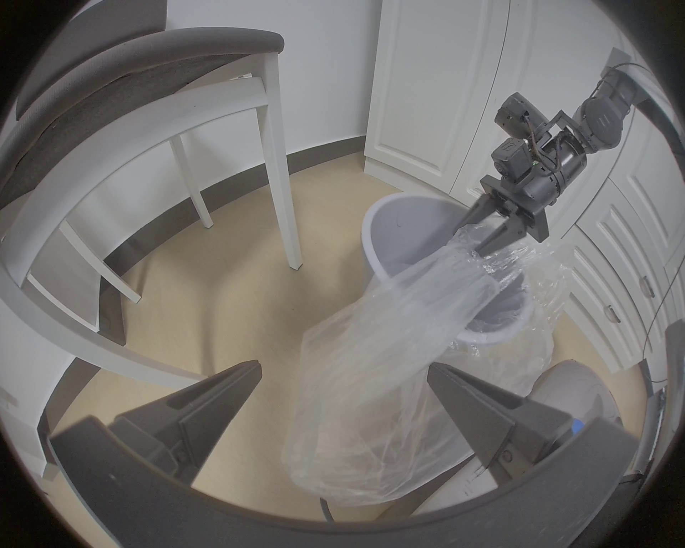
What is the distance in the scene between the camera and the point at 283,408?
27.8 centimetres

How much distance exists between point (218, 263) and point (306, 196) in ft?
1.28

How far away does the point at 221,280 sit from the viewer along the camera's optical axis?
0.42 meters

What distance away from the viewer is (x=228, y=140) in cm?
47.2

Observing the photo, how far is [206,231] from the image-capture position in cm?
52.3

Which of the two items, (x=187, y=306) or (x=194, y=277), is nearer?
(x=187, y=306)

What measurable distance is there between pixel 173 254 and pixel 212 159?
13.27 inches

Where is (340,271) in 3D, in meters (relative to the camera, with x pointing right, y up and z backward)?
(-0.006, 0.008, -0.462)

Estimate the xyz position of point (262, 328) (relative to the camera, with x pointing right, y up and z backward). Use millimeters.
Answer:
(-169, -114, -363)

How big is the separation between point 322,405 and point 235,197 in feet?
2.40

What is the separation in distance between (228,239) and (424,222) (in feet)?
1.74

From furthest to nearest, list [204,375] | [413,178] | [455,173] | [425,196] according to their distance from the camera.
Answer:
[413,178] > [455,173] > [204,375] > [425,196]

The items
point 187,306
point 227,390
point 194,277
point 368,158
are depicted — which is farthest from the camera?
point 368,158

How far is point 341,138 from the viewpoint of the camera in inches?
32.31

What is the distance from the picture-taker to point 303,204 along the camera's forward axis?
62.2cm

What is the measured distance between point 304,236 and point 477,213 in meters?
0.44

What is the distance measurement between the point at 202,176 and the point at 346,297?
2.020 ft

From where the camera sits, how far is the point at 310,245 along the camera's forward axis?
0.51m

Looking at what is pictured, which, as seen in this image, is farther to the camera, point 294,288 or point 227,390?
point 294,288

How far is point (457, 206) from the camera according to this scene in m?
0.26

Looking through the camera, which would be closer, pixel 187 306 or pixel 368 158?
pixel 187 306

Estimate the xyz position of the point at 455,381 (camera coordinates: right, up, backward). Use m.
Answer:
(0.049, -0.047, -0.066)

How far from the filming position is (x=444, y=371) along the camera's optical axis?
7.7cm
